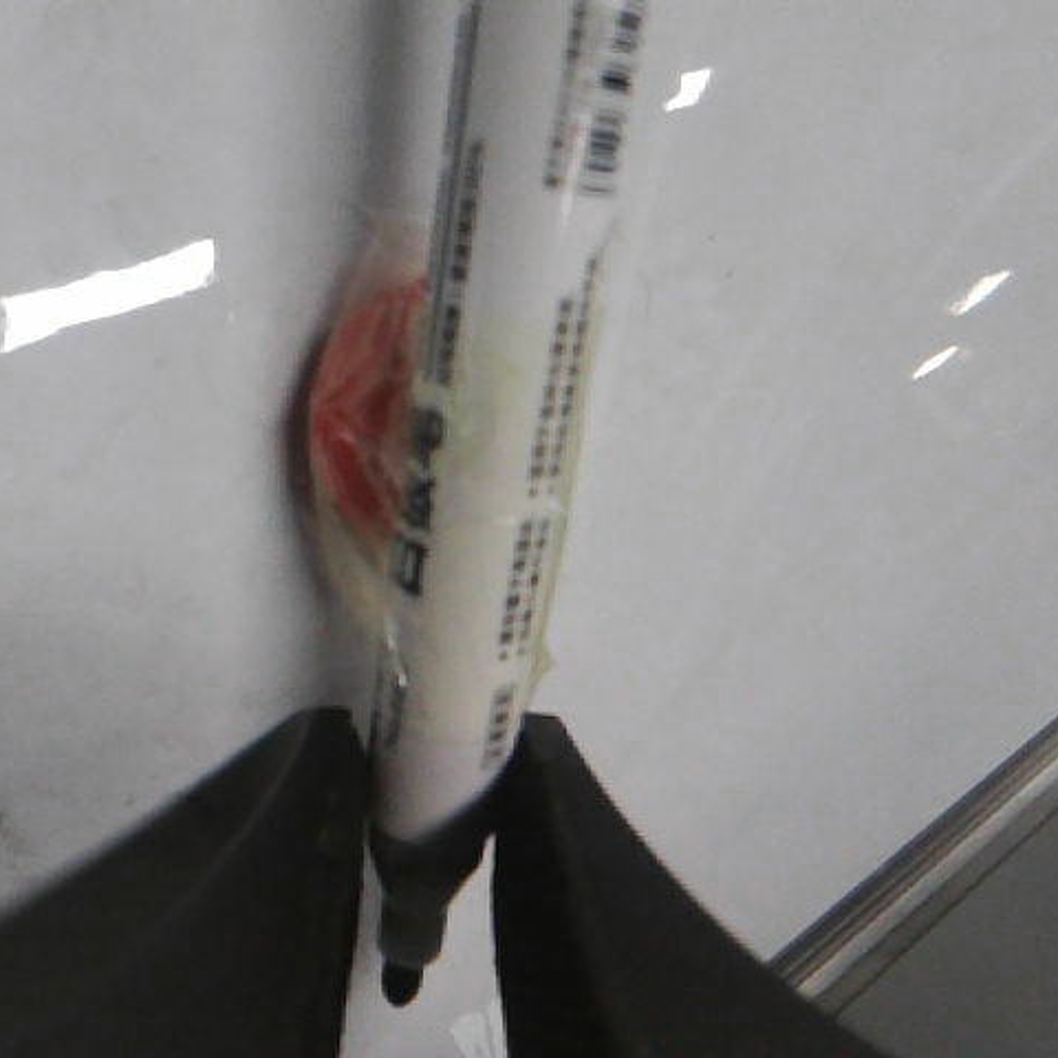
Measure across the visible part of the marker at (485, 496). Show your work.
Actual span: about 1.5 cm
Endpoints: (402, 485), (568, 508)
Span in pixels = sqrt((568 - 402)^2 + (508 - 485)^2) = 168 px
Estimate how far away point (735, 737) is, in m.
0.17
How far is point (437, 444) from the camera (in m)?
0.09
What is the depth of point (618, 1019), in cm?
6.4
